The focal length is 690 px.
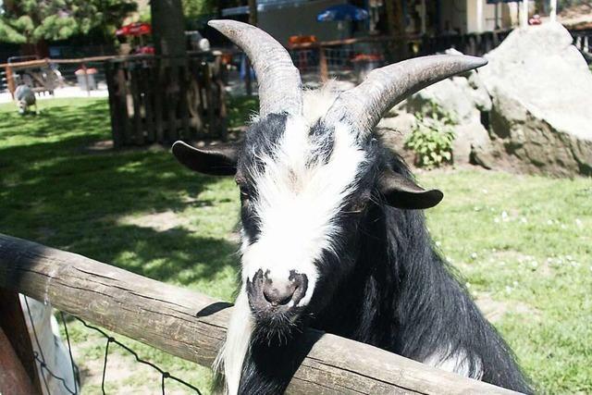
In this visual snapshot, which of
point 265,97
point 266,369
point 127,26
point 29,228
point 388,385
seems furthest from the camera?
point 127,26

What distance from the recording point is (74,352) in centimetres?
471

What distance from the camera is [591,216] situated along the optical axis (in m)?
6.88

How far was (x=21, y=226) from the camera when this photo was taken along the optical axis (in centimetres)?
745

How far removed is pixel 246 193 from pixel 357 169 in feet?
1.22

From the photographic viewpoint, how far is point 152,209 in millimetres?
8023

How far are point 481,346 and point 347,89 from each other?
1.11 meters

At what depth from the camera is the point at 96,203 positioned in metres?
8.38

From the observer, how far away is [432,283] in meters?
2.56

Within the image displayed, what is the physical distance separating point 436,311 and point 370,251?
0.35 meters

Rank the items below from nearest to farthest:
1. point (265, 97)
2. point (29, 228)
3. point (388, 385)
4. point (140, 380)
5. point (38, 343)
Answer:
point (388, 385), point (265, 97), point (38, 343), point (140, 380), point (29, 228)

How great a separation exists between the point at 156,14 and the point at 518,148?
20.1 feet

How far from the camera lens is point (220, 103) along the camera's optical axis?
11672 millimetres

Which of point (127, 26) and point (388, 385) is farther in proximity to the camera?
point (127, 26)

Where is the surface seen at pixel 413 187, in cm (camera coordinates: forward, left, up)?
(220, -38, 3)

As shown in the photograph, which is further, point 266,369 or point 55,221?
point 55,221

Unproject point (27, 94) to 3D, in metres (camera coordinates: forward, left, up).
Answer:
(18.45, 7.18, 2.75)

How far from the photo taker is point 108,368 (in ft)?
14.9

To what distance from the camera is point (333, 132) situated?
224 centimetres

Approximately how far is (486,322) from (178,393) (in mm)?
2253

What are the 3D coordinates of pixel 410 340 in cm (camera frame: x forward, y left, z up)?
(252, -42, -52)

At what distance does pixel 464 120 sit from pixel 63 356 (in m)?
6.99

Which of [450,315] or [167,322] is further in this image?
[450,315]
